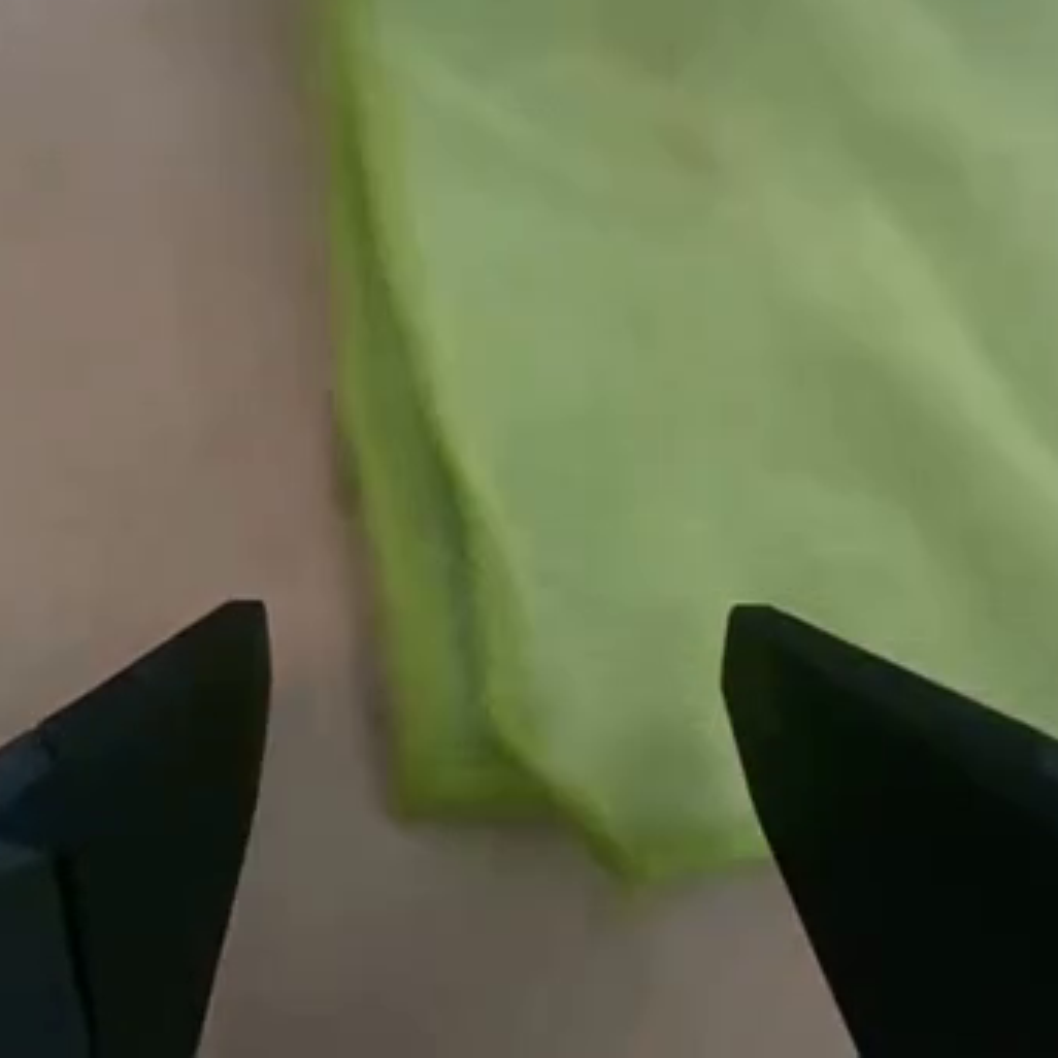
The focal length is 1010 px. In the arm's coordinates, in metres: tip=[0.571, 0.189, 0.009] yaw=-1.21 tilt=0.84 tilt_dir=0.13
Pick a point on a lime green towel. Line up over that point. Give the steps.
Lime green towel: pixel (858, 236)
Going straight down, the gripper lands at: (460, 687)
Error right in the image ~ 0.067 m
Error up in the image ~ 0.076 m
Image right, in the arm's axes = (cos(yaw), sin(yaw)) = (cos(-1.21), sin(-1.21)) = (0.353, -0.936)
Image up, in the arm's axes = (-sin(yaw), cos(yaw)) = (0.936, 0.353)
Move = error right * image right + error up * image up = 0.067 * (0.353, -0.936) + 0.076 * (0.936, 0.353) = (0.095, -0.036) m
New position = tip + move = (0.571, 0.189) + (0.095, -0.036) = (0.666, 0.153) m
Distance to move = sqrt(0.095**2 + (-0.036)**2) = 0.102 m
Lined up already (within 0.02 m)? 0.102 >= 0.02, so no
